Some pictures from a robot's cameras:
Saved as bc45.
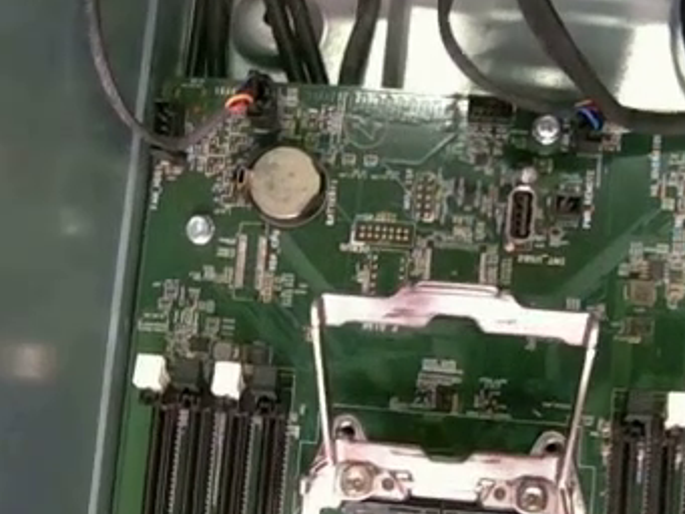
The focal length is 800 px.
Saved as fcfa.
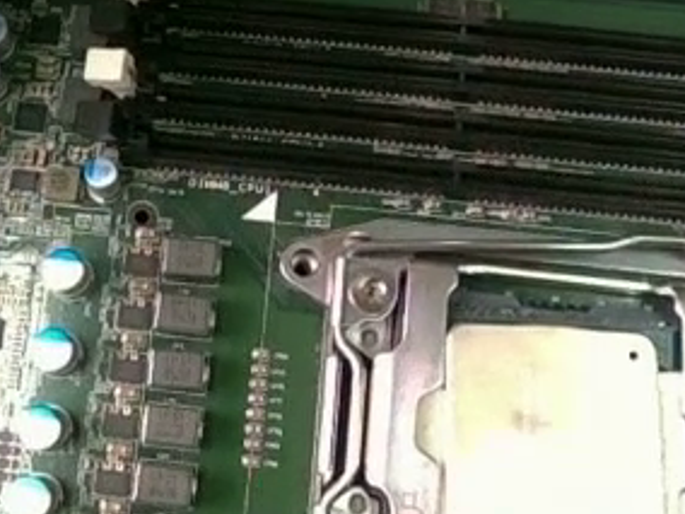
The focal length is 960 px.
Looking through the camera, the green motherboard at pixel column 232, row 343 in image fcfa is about 18.0 centimetres away.
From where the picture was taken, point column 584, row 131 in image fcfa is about 19.4 centimetres away.
